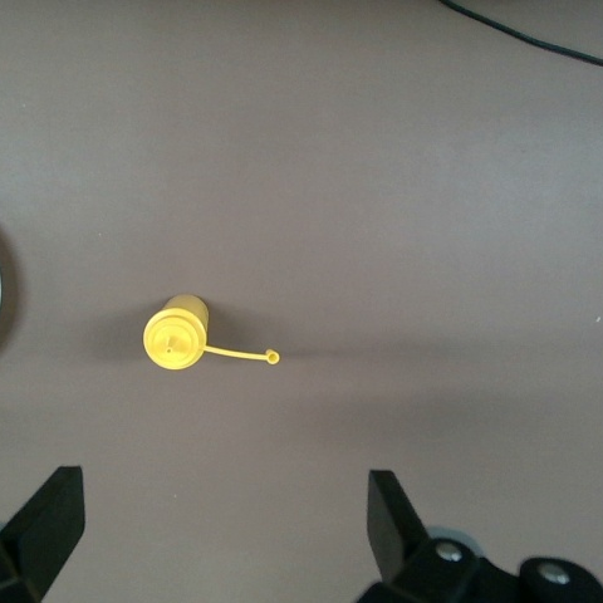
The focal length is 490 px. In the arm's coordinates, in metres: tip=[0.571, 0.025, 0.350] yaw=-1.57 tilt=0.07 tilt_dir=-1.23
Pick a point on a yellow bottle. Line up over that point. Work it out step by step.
Yellow bottle: pixel (176, 338)
Spot straight below the gripper: (227, 329)
Error right in the picture ≈ -0.038 m
Error up in the picture ≈ 0.016 m
Picture right, in the arm's axes = (cos(yaw), sin(yaw)) = (cos(-1.57), sin(-1.57)) = (0.001, -1.000)
Picture up, in the arm's axes = (-sin(yaw), cos(yaw)) = (1.000, 0.001)
Move = error right × picture right + error up × picture up = -0.038 × (0.001, -1.000) + 0.016 × (1.000, 0.001) = (0.016, 0.038) m
Goal = tip + move = (0.571, 0.025) + (0.016, 0.038) = (0.587, 0.063) m
Distance to move = √(0.016² + 0.038²) = 0.041 m
Lined up already (within 0.02 m)? 0.041 ≥ 0.02, so no
